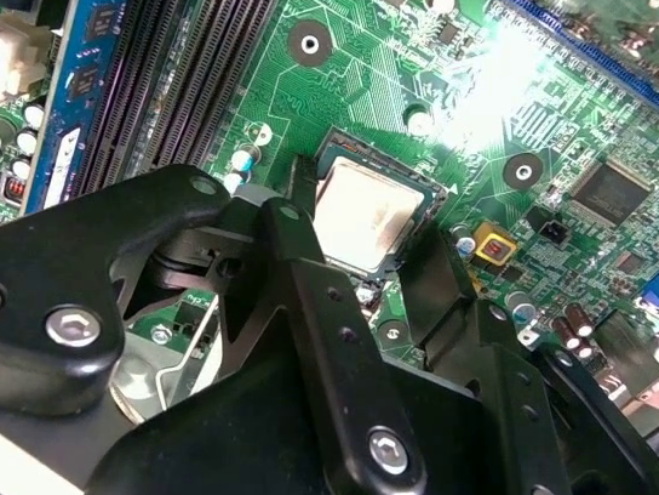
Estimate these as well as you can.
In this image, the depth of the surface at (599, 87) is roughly 13.6 centimeters.
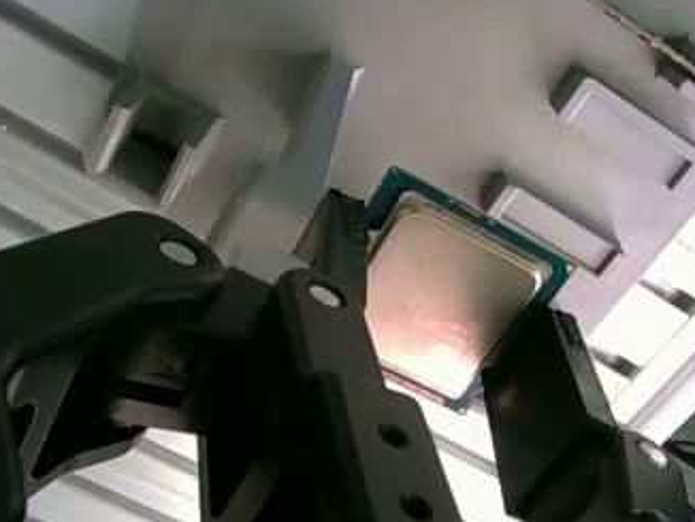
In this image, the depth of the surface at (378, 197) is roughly 14.4 centimeters.
